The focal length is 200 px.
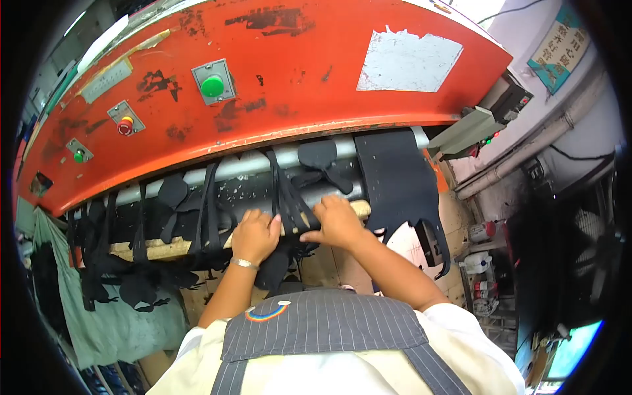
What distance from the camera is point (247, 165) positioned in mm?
502

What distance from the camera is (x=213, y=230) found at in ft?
1.305

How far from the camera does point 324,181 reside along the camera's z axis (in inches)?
20.72

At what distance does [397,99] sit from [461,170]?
1.594 metres

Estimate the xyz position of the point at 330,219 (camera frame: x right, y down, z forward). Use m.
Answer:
(0.019, 0.056, 0.396)

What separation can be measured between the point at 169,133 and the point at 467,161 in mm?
1982

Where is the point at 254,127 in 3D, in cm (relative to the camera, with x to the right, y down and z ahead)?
(-14.9, -14.2, 42.2)

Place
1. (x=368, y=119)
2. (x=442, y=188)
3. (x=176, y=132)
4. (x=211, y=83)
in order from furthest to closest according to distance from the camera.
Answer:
(x=442, y=188), (x=368, y=119), (x=176, y=132), (x=211, y=83)

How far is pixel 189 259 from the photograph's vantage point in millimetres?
393

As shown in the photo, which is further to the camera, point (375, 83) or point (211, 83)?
point (375, 83)

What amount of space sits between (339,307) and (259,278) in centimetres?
21.3

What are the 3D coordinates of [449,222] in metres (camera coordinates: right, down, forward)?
(1.244, 0.304, 1.651)

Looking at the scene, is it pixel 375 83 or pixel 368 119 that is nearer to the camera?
pixel 375 83

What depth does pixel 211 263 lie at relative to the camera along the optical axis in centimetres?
43.5

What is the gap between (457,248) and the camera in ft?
5.015

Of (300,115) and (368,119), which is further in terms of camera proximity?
(368,119)

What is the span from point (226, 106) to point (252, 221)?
23.6cm

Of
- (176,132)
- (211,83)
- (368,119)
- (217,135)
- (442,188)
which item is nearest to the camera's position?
(211,83)

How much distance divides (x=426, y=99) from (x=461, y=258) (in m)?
1.701

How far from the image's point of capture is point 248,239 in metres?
0.369

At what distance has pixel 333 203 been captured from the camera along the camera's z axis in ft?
1.396

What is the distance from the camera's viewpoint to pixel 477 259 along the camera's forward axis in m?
1.343

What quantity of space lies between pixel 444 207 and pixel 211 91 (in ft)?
6.759
